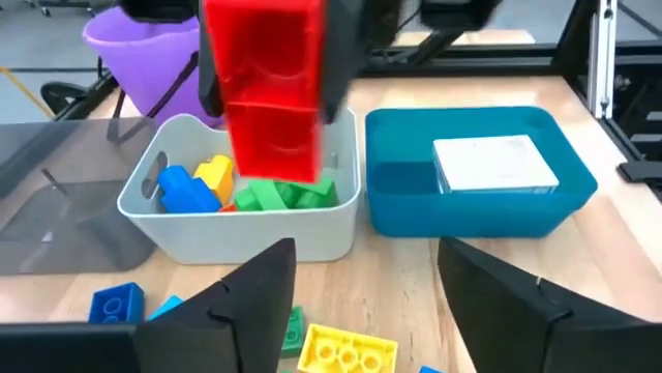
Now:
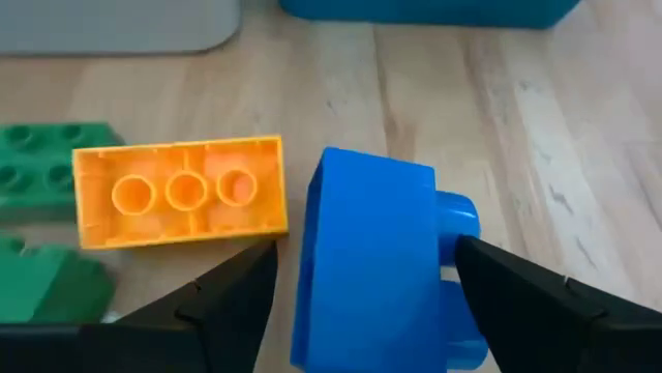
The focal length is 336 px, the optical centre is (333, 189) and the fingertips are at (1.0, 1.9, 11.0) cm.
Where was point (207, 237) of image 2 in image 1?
out of view
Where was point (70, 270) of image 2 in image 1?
out of view
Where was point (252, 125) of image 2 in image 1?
[362, 307]
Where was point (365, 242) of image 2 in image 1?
out of view
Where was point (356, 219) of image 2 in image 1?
out of view
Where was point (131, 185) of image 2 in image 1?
[325, 348]
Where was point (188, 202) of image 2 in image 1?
[346, 362]
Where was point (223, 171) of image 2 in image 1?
[366, 354]
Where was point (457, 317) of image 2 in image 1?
out of view
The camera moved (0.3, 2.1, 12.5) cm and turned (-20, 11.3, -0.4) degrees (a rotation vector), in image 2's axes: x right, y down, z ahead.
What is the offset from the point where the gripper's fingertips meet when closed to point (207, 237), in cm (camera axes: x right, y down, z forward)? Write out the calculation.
Match in image 1: out of view, so can't triangulate
Depth by eye ~ 9.9 cm
Right of the camera = (x - centre x) * depth / focal length = (207 - 333) * 9.9 / 336 = -3.7 cm
Down from the camera = (y - centre y) * depth / focal length = (237 - 189) * 9.9 / 336 = 1.4 cm
Offset = (right, down, depth) - fingertips = (-3.7, 1.4, 9.9) - (1.0, 1.9, 11.0) = (-4.7, -0.5, -1.1) cm
If I closed now, would that point be between the fingertips? maybe
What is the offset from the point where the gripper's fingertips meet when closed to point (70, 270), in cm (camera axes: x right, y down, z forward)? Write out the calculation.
Match in image 1: out of view, so can't triangulate
Depth by eye ~ 9.4 cm
Right of the camera = (x - centre x) * depth / focal length = (70 - 333) * 9.4 / 336 = -7.4 cm
Down from the camera = (y - centre y) * depth / focal length = (270 - 189) * 9.4 / 336 = 2.3 cm
Offset = (right, down, depth) - fingertips = (-7.4, 2.3, 9.4) - (1.0, 1.9, 11.0) = (-8.4, 0.4, -1.6) cm
If I closed now, would that point be between the fingertips? no
